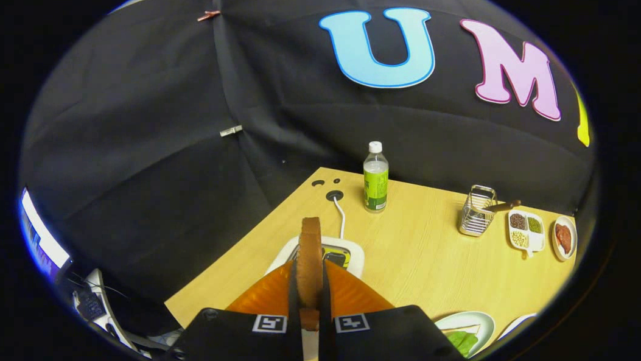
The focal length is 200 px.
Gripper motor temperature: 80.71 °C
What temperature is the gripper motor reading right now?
The gripper motor is reading 80.71 °C.
For the point at x=280, y=94 and the point at x=365, y=280, which is farther from the camera?
Between the point at x=280, y=94 and the point at x=365, y=280, the one lying at greater depth is the point at x=280, y=94.
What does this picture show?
A gripper holds a brown, flat item above a light wooden table set with a bottle, a wire basket and dishes of food.
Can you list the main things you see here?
Gripper, table, bottle, wire basket, food dishes, plate, letters, black curtain.
distance camera the point at x=276, y=193
As far as I can tell, the point at x=276, y=193 is 98.6 centimeters from the camera.
From where the camera stands, is the point at x=401, y=148 or the point near x=343, y=254 closer?
Checking the point at x=401, y=148 against the point near x=343, y=254, the one with less depth is the point near x=343, y=254.
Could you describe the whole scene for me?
A fisheye view looks past a gripper with orange fingers toward a light wooden table in front of black fabric. On the table are a bottle with a green label, a wire basket, dishes of food and a plate with something green on it. Large colourful letters hang on the fabric above.
